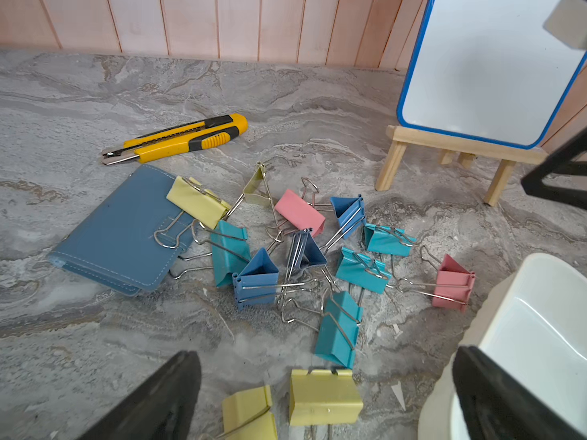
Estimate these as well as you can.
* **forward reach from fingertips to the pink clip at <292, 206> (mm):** 183
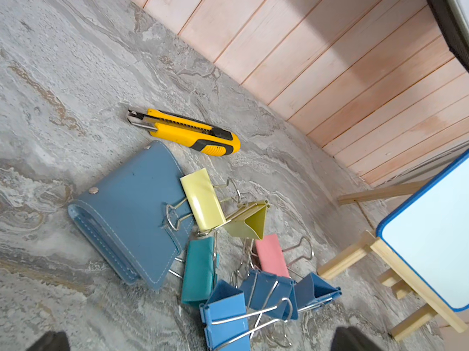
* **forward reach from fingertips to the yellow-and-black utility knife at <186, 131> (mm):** 221
